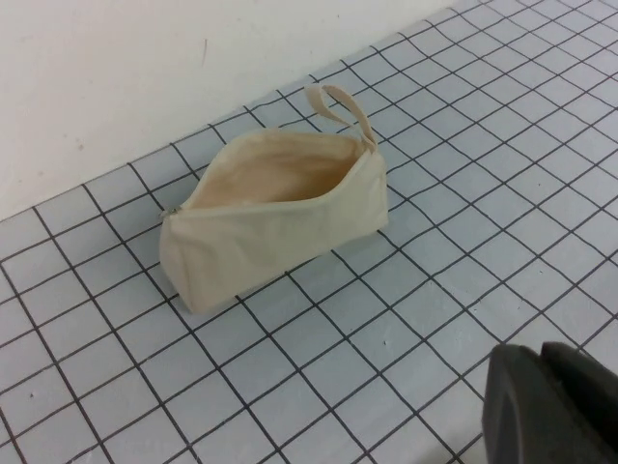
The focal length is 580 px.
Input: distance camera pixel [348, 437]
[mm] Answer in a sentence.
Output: From the lens, pixel [348, 437] is about 430 mm away.
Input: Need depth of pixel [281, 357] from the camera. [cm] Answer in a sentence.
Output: The distance from the camera to pixel [281, 357] is 47.1 cm.
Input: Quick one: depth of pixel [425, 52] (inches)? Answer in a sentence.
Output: In this image, the depth of pixel [425, 52] is roughly 30.2 in.
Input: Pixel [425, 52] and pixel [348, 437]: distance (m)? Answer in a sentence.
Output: From pixel [425, 52] to pixel [348, 437] it is 0.532 m.
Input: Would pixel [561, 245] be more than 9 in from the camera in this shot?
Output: yes
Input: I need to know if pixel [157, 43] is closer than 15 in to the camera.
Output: no
